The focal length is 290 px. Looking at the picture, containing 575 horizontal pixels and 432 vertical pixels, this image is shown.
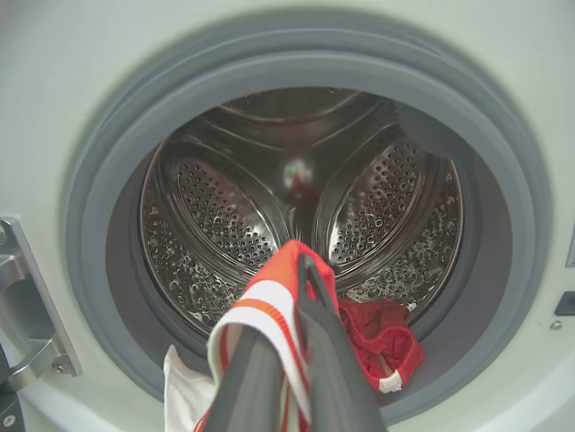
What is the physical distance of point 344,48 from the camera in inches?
5.87

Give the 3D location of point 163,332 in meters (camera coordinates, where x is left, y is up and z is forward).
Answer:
(0.114, -0.107, 0.262)

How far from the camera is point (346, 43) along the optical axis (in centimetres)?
14.7

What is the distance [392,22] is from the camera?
143 mm

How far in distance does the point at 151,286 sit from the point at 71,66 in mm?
188

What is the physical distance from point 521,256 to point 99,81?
0.272 m

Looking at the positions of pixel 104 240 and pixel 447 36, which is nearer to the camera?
pixel 447 36

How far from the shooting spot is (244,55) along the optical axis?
0.150 meters

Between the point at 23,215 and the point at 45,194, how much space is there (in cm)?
2.4

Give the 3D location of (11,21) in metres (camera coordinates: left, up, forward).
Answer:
(0.131, 0.093, 0.134)

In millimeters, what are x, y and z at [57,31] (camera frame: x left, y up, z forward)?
(114, 91, 142)

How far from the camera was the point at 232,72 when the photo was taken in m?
0.150

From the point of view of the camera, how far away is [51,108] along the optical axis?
0.158 metres

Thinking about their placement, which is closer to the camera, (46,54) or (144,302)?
(46,54)

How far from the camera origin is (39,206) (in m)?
0.179

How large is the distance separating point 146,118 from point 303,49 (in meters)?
0.090

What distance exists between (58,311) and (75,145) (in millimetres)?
132

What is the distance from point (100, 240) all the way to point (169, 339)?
0.395 ft

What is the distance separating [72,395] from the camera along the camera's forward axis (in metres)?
0.245

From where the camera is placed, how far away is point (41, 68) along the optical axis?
0.149 meters

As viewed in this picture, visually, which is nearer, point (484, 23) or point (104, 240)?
point (484, 23)
